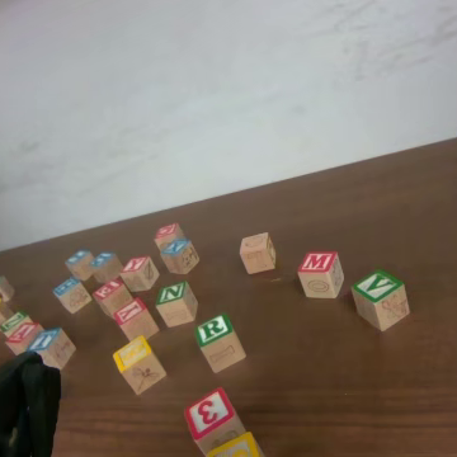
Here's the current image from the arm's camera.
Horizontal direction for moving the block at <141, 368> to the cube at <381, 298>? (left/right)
Right
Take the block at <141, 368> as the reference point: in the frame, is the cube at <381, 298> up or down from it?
Up
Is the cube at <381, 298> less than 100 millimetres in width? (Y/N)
Y
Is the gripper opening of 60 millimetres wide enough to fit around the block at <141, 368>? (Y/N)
Y
